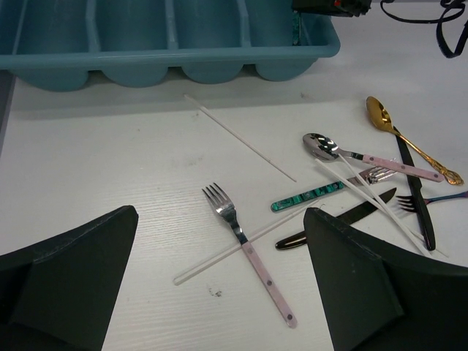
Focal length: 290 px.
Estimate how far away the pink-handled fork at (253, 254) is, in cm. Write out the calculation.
True span ≈ 21.2 cm
Edge pixels: (209, 185), (297, 322)
Span in pixels = √((297 − 209)² + (322 − 185)²) = 163 px
Distance = focal length × true span ÷ span in pixels = 290 × 21.2 ÷ 163 = 37.7 cm
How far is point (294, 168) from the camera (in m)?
0.44
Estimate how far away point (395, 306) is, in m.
0.07
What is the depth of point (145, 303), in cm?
34.4
